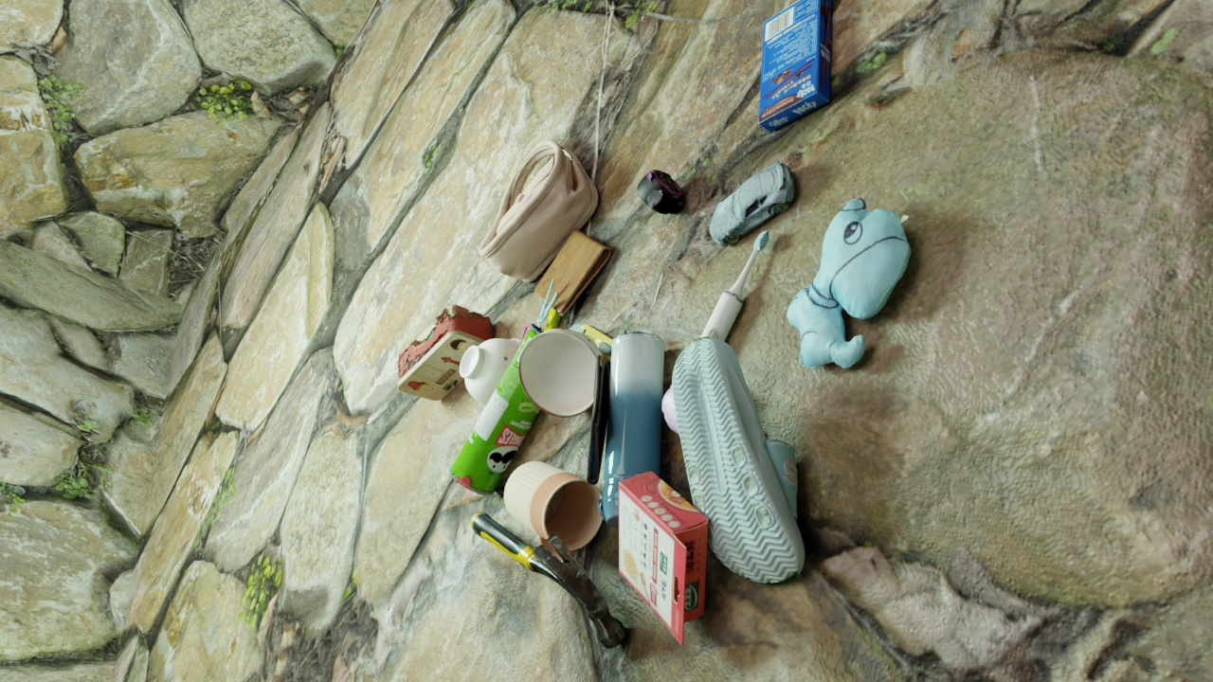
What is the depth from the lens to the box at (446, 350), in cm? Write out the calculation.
Opposite edges: (482, 314), (405, 393)
Physical size parallel to the image plane ≈ 17.6 cm
Apparent size = √((482 - 405)² + (393 - 314)²) = 110 px
Focal length ≈ 870 px
Depth = focal length × physical size / apparent size = 870 × 17.6 / 110 = 139.2 cm
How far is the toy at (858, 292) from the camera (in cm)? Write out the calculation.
Opposite edges: (886, 209), (807, 368)
Physical size parallel to the image plane ≈ 16.8 cm
Apparent size = √((886 - 807)² + (368 - 209)²) = 178 px
Depth = focal length × physical size / apparent size = 870 × 16.8 / 178 = 82.1 cm
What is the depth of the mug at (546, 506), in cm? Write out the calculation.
Opposite edges: (505, 485), (600, 527)
Physical size parallel to the image plane ≈ 12.5 cm
Apparent size = √((600 - 505)² + (527 - 485)²) = 104 px
Depth = focal length × physical size / apparent size = 870 × 12.5 / 104 = 104.6 cm
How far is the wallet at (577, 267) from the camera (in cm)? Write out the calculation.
Opposite edges: (600, 242), (554, 308)
Physical size parallel to the image plane ≈ 11.4 cm
Apparent size = √((600 - 554)² + (308 - 242)²) = 80 px
Depth = focal length × physical size / apparent size = 870 × 11.4 / 80 = 124.0 cm
